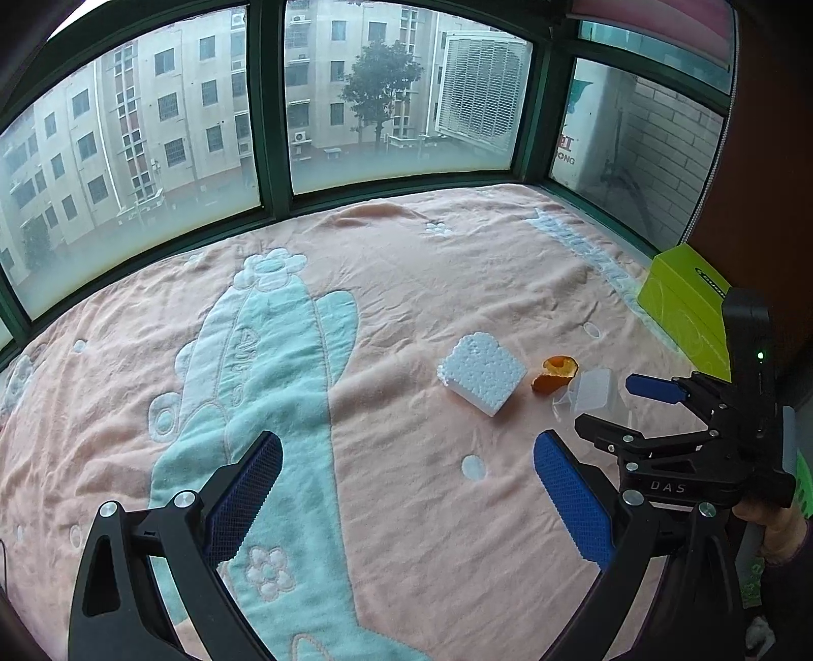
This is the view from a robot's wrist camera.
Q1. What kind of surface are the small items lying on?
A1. A soft pink and turquoise blanket

Q2. Does the foam block at pixel (482, 374) fit in 30 millimeters of space side to side? Return JSON.
A2. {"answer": false}

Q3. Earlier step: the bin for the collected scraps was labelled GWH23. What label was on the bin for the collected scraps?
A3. GWH23

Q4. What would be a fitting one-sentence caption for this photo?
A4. Grippers reach over a pink and turquoise blanket with a few small items on it, beside large windows.

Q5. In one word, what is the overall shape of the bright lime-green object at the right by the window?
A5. Box

